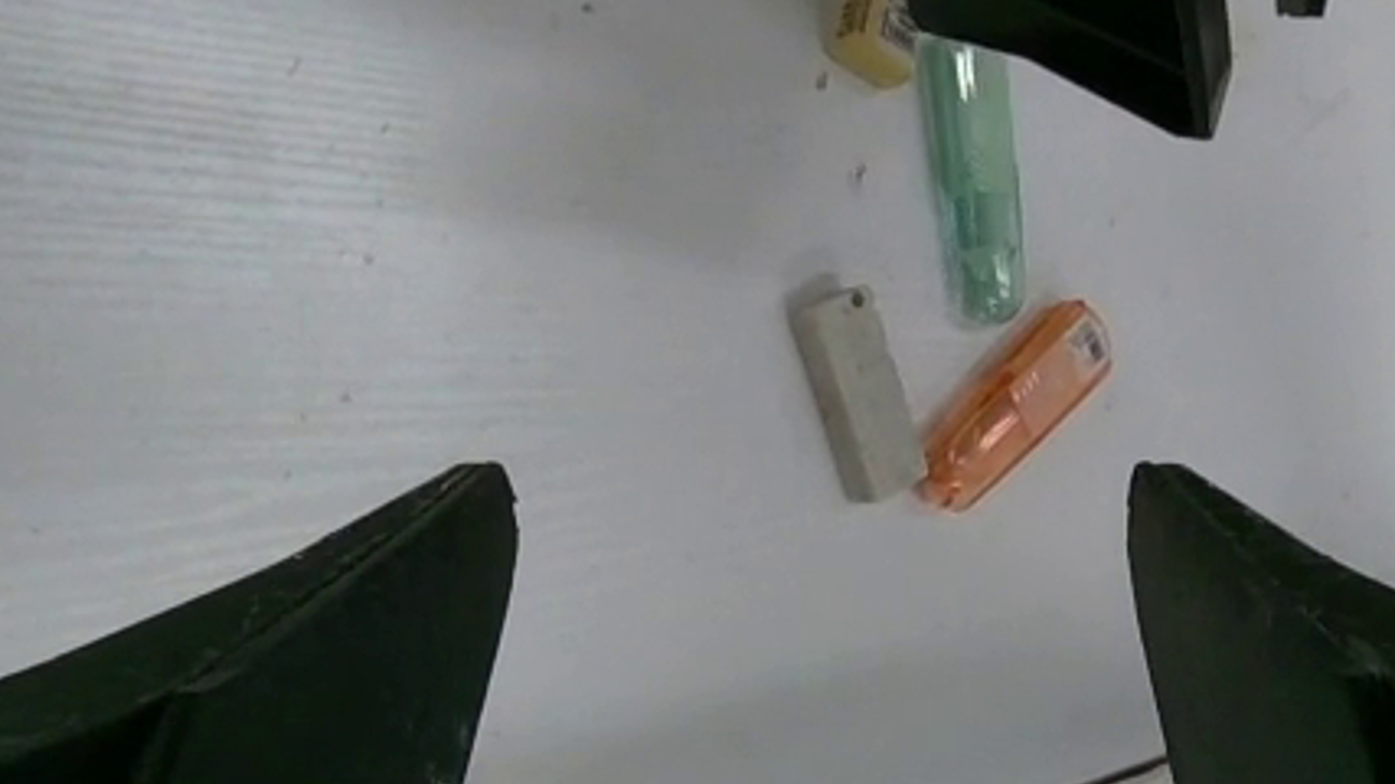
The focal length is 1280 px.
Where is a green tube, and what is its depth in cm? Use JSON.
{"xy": [965, 89], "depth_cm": 36.7}
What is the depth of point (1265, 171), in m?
0.487
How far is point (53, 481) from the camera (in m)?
0.222
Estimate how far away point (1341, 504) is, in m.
0.503
